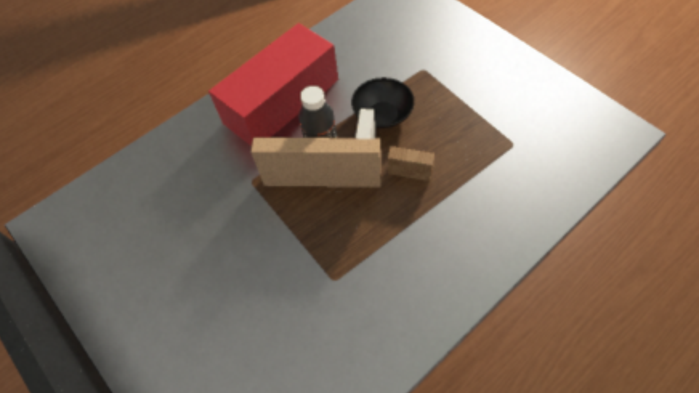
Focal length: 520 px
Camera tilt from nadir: 31 deg
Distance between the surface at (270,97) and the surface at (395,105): 204 millimeters
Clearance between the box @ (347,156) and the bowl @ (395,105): 65 millimeters
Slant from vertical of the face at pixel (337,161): 1 deg
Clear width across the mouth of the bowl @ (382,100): 96 millimeters
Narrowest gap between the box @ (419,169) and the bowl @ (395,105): 46 millimeters
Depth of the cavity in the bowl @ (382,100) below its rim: 29 millimeters
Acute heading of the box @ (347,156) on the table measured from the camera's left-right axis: 3 deg
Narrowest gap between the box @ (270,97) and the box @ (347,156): 48 millimeters
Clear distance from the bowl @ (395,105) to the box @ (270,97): 57 millimeters
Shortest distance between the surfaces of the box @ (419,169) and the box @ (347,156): 10 millimeters
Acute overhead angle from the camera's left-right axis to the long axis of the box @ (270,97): 47 deg
